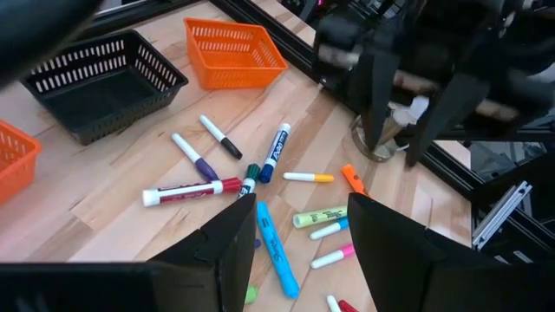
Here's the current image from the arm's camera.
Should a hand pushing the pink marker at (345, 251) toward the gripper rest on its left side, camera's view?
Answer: no
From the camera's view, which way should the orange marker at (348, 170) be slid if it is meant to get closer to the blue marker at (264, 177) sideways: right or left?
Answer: left
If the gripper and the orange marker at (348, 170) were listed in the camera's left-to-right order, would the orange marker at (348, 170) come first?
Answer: no
